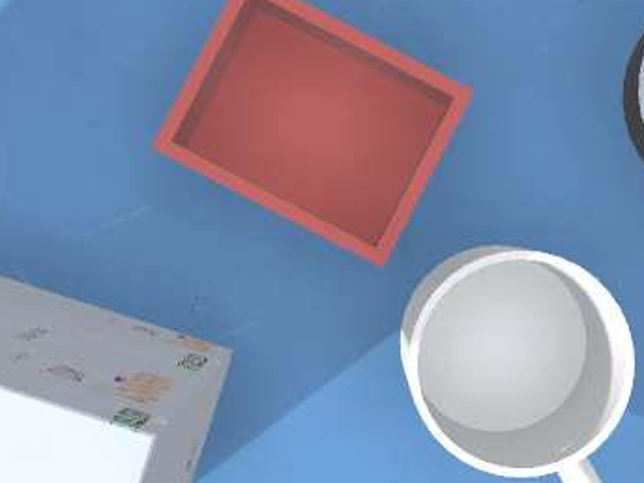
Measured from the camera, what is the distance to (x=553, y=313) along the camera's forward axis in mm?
691

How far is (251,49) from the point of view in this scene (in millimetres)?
693

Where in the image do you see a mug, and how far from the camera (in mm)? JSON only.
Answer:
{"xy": [521, 367], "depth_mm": 692}

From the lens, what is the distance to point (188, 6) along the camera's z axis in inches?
27.41

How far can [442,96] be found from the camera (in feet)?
2.152

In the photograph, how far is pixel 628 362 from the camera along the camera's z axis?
23.22 inches

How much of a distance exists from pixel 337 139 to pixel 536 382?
0.125m

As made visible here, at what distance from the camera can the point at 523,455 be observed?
0.620 m

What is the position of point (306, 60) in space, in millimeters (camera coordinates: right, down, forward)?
(-6, -72, 692)

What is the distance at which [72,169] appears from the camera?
69.8cm

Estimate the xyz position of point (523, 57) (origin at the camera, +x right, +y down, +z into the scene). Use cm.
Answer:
(8.1, -7.4, 69.4)

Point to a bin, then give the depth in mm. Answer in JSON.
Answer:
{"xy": [313, 118], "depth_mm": 693}

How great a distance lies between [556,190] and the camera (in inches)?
27.34
